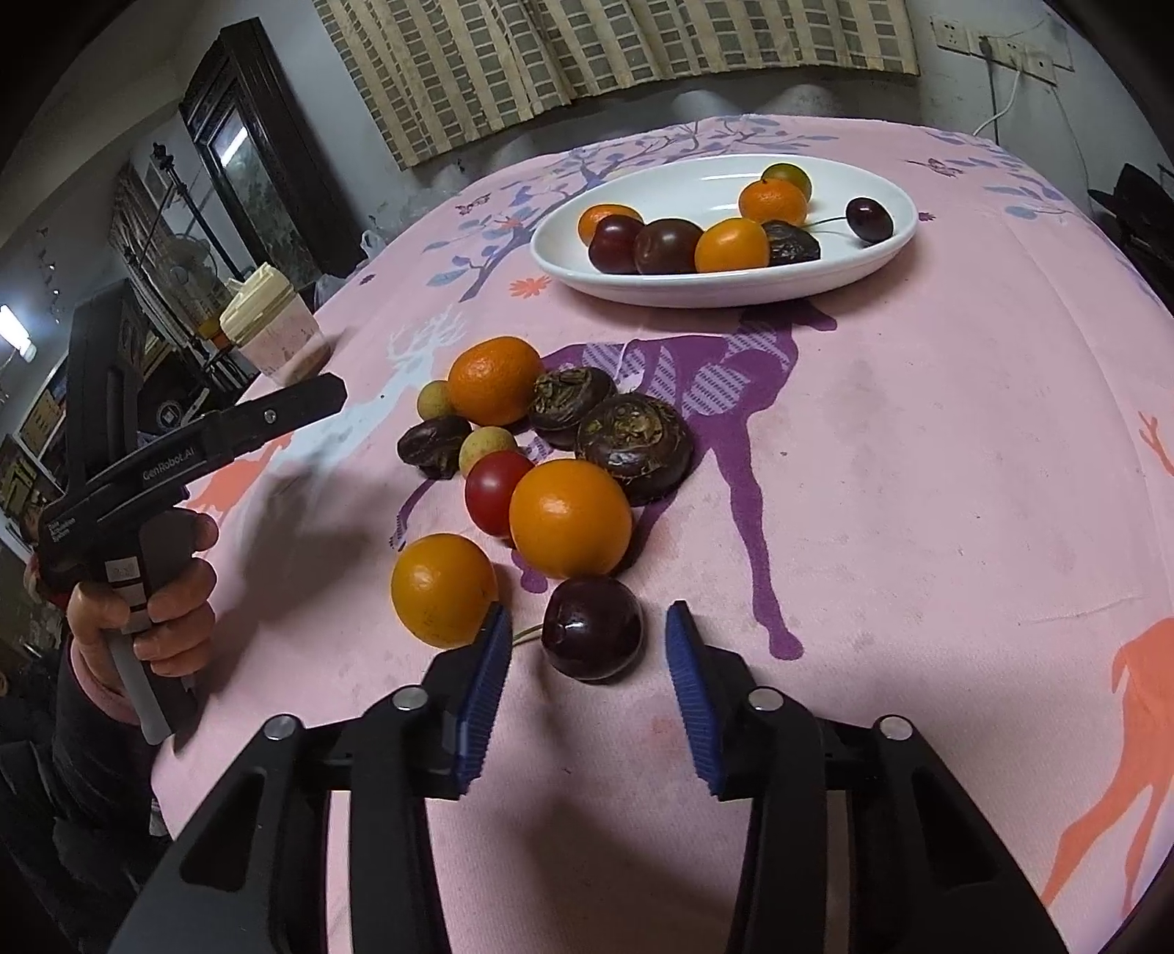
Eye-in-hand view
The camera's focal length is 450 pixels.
1. Answer up or down. In the frame, which way is the white oval plate seen at column 734, row 290 from the red tomato seen at column 500, row 489?
Up.
2. Moving the red tomato seen at column 500, row 489 horizontally to reach the white oval plate seen at column 734, row 290: right or left?
Right.
3. For moving the dark cherry to the white oval plate seen at column 734, row 290, state the direction in the image: up or down.
Up.
4. to bring the white oval plate seen at column 734, row 290 to the dark cherry, closer to camera or farther from camera?
Closer.
5. Is the width of the dark cherry under 2.6 in? (yes/no)
Yes.
